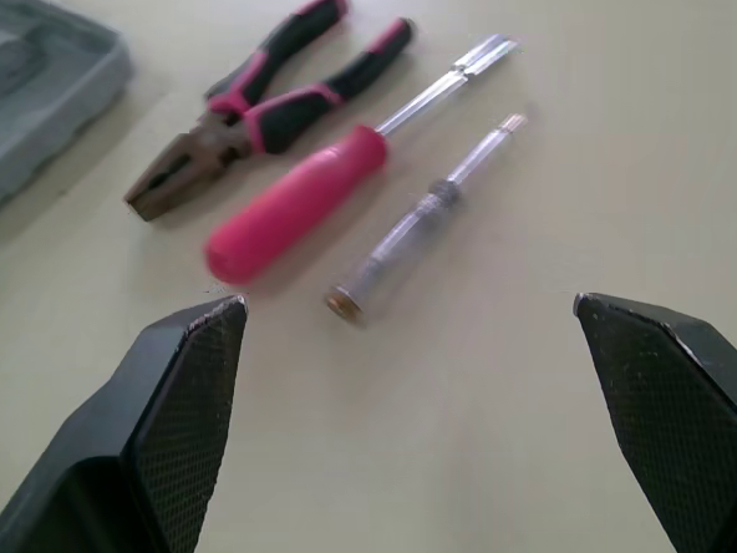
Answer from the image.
Question: Check: the pink screwdriver at (x=308, y=197) nearer than 8 cm to camera? (Y/N)
Answer: N.

Question: Please tell me the depth of the point at (x=306, y=177) as seen from the camera. Report lengths in centimeters. Use a full sentence.
Answer: The photo places the point at (x=306, y=177) at a depth of 18.6 cm.

Question: distance the point at (x=116, y=300) and the pink screwdriver at (x=308, y=197)
Report lengths in centimeters. Use a full sentence.
Answer: A string stretched from the point at (x=116, y=300) to the pink screwdriver at (x=308, y=197) would measure 8.6 cm.

